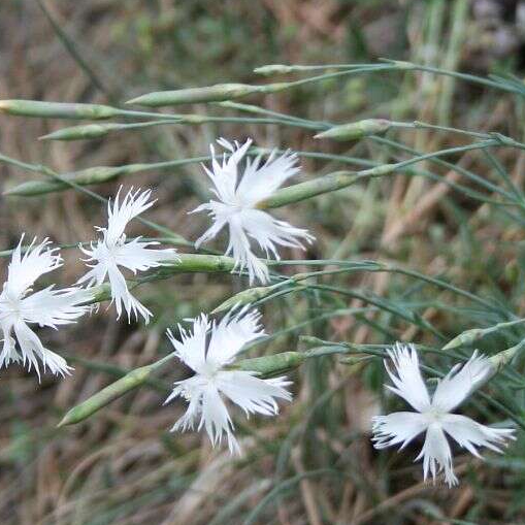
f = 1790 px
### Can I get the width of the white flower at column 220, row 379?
2 centimeters.

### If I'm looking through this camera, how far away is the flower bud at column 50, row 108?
36 centimeters.

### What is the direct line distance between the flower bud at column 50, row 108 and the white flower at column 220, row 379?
8 centimeters.

